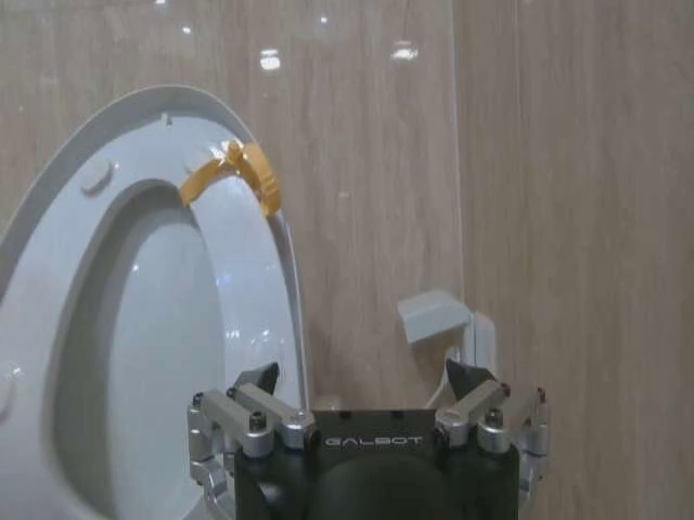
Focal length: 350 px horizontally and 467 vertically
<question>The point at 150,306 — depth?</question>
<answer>45.4 cm</answer>
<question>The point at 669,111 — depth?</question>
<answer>26.6 cm</answer>
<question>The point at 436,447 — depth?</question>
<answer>12.8 cm</answer>
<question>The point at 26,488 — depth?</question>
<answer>38.0 cm</answer>
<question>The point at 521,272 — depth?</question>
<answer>49.4 cm</answer>
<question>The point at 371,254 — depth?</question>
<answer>73.2 cm</answer>
